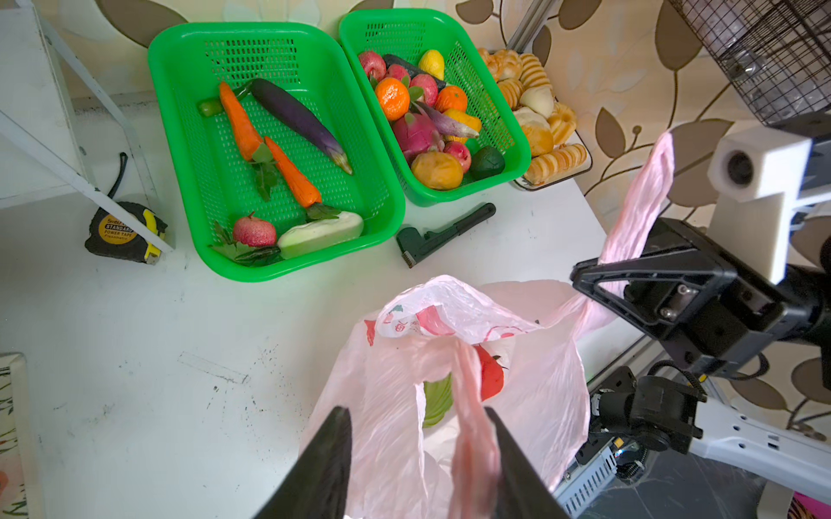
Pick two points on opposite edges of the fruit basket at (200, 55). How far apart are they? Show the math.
Physical span ≈ 26.6 cm
Opposite edges: (174, 165), (369, 112)
Apparent span = √((369 − 174)² + (165 − 112)²) = 202 px
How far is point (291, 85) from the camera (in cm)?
52.6
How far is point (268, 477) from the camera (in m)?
0.36
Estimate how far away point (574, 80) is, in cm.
69.8
